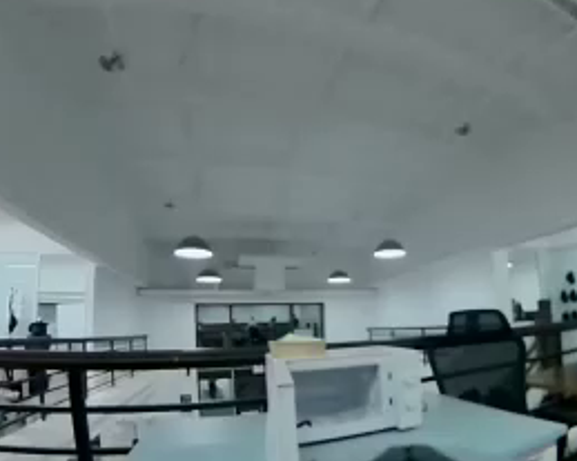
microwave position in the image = (346, 395)
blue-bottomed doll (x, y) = Not in the image.
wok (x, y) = Not found.
